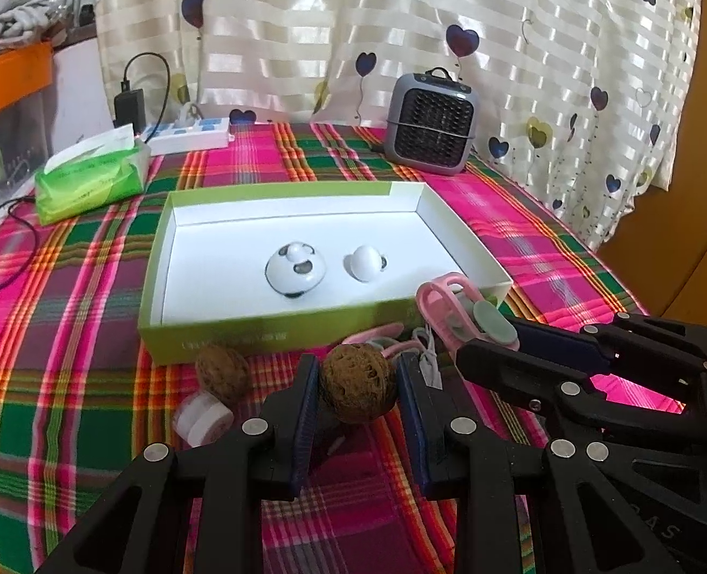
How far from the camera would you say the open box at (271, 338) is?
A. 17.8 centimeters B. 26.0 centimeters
A

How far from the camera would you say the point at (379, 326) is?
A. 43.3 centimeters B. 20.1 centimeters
B

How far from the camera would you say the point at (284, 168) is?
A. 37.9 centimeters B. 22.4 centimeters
A

